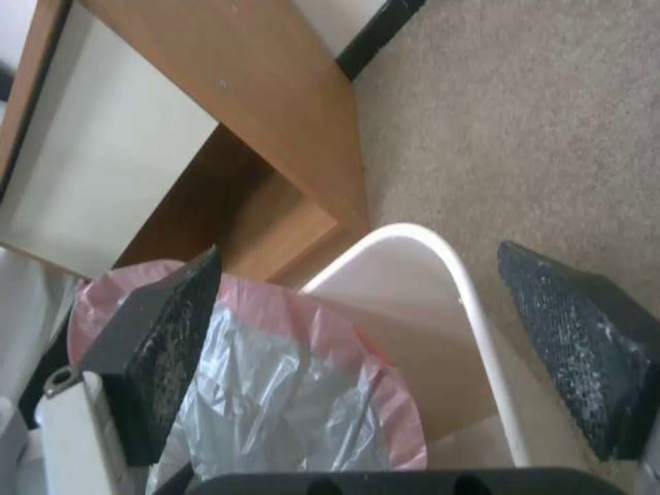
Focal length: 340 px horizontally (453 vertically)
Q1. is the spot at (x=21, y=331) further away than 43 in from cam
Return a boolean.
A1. false

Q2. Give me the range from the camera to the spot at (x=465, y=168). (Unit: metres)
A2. Its depth is about 0.495 m.

